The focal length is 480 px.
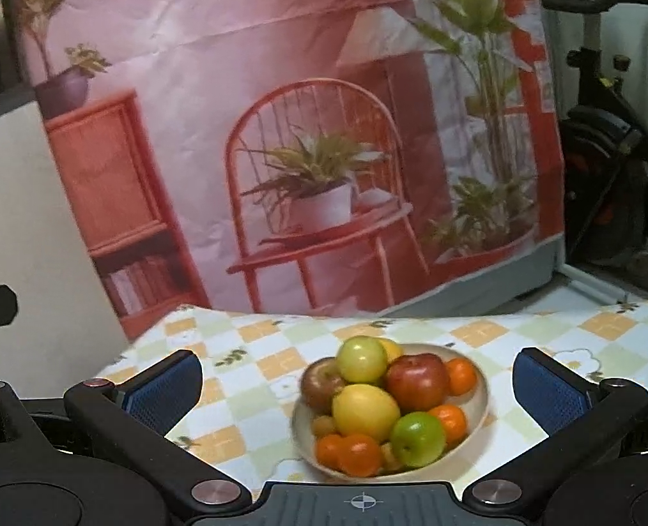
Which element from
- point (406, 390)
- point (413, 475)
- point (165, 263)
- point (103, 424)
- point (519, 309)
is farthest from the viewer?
point (519, 309)

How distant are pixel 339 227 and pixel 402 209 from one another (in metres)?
0.166

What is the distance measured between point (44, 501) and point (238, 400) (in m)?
0.521

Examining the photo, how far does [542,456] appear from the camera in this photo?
6.5 cm

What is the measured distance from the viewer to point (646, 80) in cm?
117.6

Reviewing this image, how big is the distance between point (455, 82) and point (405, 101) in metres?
0.148

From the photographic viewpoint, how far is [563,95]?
123.7 cm

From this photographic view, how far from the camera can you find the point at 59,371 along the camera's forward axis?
129.0 cm

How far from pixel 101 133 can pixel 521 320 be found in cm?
83.1

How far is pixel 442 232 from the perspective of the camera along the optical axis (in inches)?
47.00

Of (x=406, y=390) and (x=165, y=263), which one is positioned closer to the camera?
(x=406, y=390)

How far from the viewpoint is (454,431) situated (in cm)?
38.7

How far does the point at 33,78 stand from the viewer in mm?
784

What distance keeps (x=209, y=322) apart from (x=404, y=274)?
587 millimetres

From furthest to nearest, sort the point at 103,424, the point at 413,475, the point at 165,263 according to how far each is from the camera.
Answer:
1. the point at 165,263
2. the point at 413,475
3. the point at 103,424

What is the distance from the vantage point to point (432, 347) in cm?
50.3

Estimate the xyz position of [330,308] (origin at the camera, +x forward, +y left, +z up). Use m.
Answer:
(1.153, -0.014, -0.109)

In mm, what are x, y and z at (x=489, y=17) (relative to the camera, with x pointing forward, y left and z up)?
(1043, -414, 623)

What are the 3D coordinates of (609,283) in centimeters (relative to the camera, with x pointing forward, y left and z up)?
(125.1, -85.6, -7.1)

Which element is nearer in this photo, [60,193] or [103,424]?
[103,424]

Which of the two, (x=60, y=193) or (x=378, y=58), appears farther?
(x=60, y=193)

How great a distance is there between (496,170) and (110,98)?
0.953 m

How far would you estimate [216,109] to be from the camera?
36.60 inches
